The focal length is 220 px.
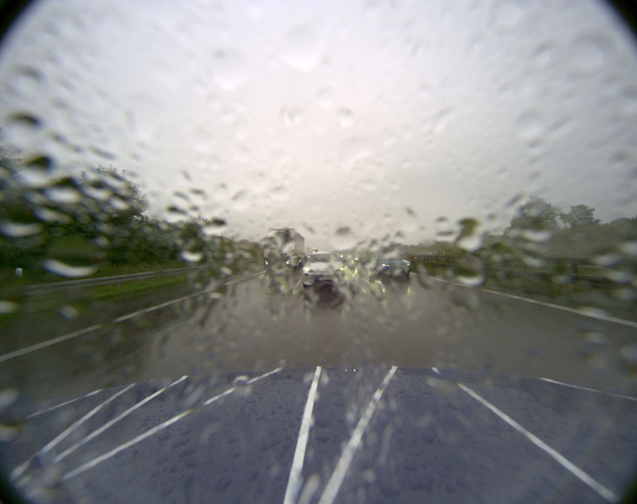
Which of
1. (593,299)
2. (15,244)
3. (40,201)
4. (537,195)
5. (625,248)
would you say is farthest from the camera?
(537,195)

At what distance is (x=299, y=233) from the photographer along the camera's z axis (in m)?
26.3

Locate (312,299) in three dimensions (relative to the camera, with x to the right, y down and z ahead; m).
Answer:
(-0.25, 1.61, 8.05)

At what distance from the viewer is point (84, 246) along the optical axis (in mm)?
12748

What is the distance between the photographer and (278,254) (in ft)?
63.9

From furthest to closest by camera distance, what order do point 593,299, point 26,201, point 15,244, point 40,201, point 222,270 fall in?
1. point 222,270
2. point 26,201
3. point 40,201
4. point 15,244
5. point 593,299

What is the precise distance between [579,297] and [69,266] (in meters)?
21.0

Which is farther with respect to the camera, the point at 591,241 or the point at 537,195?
the point at 537,195

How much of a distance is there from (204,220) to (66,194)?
16661mm

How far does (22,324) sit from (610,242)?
4808 cm

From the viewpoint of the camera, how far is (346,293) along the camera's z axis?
8.91 m

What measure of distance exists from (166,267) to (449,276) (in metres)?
20.3

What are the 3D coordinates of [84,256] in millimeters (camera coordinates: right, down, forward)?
(-13187, 91, 12542)

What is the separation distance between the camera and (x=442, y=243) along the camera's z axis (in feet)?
229

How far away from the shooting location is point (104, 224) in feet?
45.0

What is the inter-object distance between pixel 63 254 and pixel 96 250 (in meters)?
2.39

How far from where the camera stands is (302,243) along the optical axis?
29683 millimetres

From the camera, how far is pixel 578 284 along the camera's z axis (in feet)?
20.5

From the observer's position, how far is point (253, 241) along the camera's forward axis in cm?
5734

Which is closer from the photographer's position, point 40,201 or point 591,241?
point 40,201

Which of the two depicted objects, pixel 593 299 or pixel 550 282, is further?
pixel 550 282

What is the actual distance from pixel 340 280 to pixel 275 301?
2958mm

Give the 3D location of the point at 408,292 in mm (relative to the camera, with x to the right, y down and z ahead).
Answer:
(3492, 1485, 8779)
